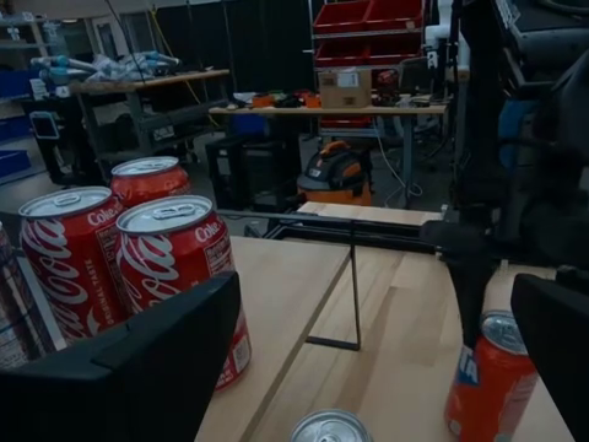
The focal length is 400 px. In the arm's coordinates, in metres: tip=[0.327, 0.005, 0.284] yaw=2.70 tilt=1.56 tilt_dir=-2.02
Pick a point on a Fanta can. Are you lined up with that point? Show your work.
Fanta can: pixel (487, 387)
Going straight down, the gripper lands: below the image
Gap right in the image ≈ 0.108 m
Gap up in the image ≈ 0.173 m
Image right, in the arm's axes = (cos(yaw), sin(yaw)) = (cos(2.70), sin(2.70)) = (-0.904, 0.427)
Image up, in the arm's axes = (-sin(yaw), cos(yaw)) = (-0.427, -0.904)
Move = gap right · image right + gap up · image up = 0.108 · (-0.904, 0.427) + 0.173 · (-0.427, -0.904) = (-0.172, -0.110) m
Target = tip + move = (0.327, 0.005) + (-0.172, -0.110) = (0.155, -0.105) m
Distance to move = √((-0.172)² + (-0.110)²) = 0.204 m
Lined up (within 0.02 m)? 0.204 ≥ 0.02, so no
